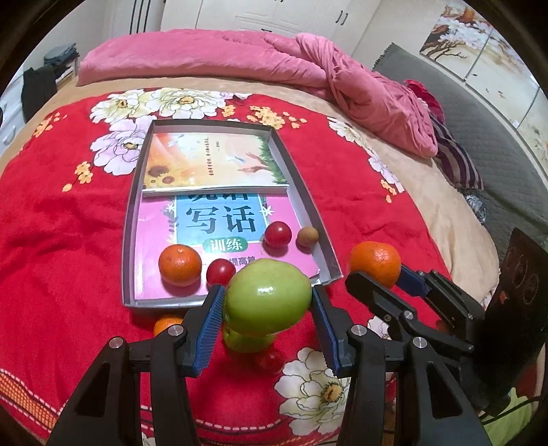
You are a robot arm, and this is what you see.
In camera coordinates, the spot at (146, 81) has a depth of 16.4in.
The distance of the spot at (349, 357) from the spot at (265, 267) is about 2.3in.
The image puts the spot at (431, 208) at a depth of 18.5in.
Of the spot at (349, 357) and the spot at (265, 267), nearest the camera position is the spot at (349, 357).
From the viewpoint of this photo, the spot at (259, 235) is 10.1in away.
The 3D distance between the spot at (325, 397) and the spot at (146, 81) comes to 31.4in.
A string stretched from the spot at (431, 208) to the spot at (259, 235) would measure 20.6in.
